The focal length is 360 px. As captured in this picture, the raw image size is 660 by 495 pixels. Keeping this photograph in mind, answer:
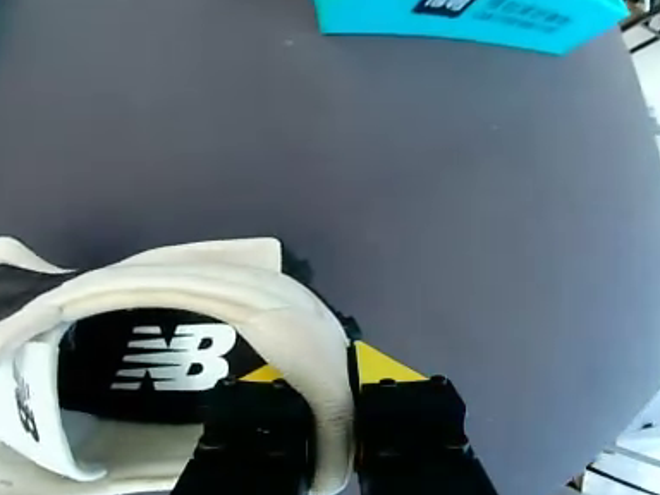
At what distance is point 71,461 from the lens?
0.09 metres

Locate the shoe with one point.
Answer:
(103, 365)

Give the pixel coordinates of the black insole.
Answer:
(148,365)

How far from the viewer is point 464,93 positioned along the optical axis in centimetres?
34.0

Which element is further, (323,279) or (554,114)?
(554,114)

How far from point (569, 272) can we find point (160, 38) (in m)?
0.51

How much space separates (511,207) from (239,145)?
0.28 m

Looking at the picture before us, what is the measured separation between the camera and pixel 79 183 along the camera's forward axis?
246 mm

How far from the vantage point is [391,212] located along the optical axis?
1.031 ft

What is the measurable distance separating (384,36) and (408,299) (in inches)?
10.18

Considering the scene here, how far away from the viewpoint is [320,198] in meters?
0.30

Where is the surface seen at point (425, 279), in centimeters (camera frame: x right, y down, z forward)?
(8.6, 3.0, 32.2)

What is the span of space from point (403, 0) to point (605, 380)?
566 mm

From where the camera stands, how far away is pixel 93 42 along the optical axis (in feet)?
0.80

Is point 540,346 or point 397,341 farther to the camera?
point 540,346

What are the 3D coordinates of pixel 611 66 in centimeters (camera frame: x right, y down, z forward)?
(50.1, -30.5, 43.5)

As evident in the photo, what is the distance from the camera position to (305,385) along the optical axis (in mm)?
90

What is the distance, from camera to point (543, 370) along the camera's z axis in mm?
362

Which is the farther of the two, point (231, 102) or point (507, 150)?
point (507, 150)
